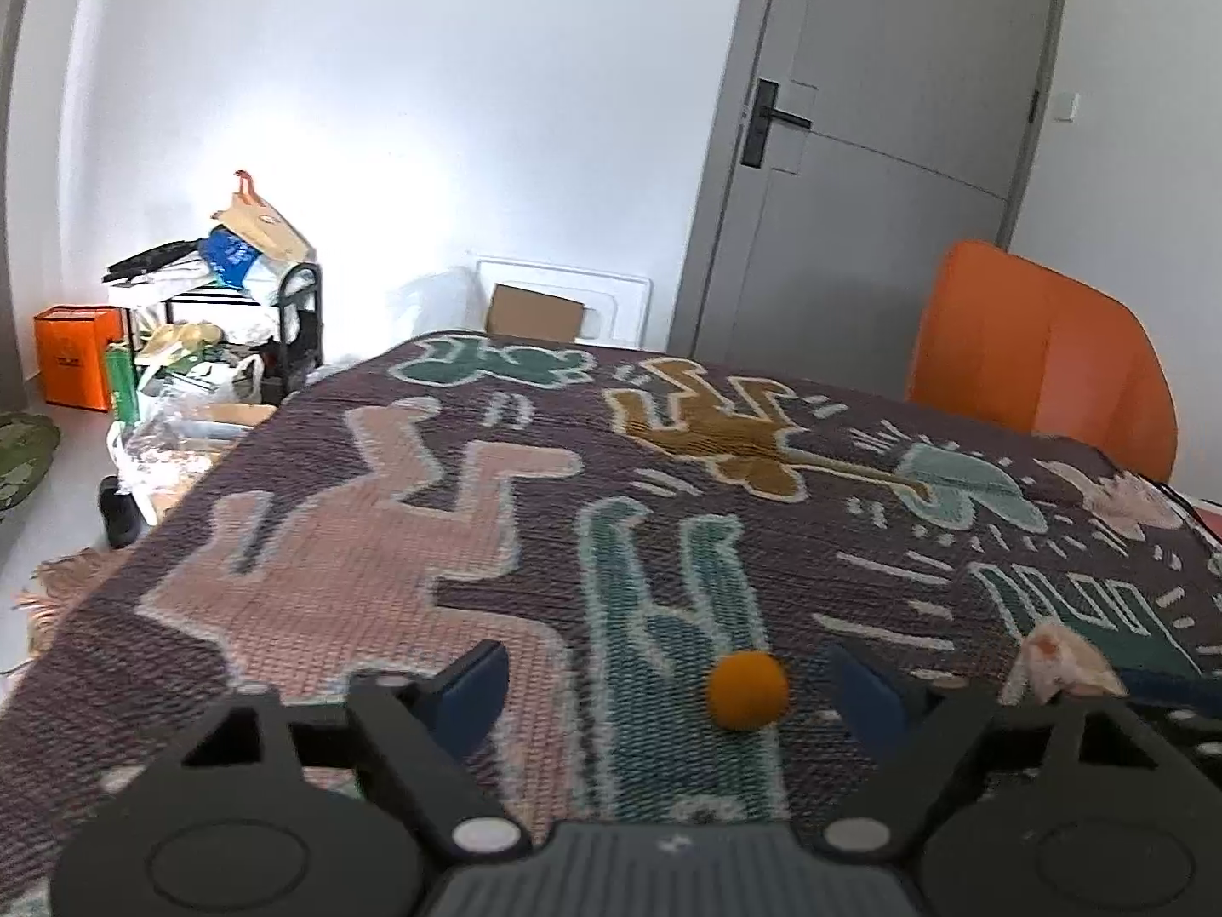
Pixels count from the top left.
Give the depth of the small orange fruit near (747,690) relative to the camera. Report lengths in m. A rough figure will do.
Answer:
0.18 m.
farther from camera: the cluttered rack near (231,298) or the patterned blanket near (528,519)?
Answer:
The cluttered rack.
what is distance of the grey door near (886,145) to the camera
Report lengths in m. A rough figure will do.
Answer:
1.41 m.
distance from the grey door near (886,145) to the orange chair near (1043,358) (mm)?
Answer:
987 mm.
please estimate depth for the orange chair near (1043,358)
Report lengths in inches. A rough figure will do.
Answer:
29 in.
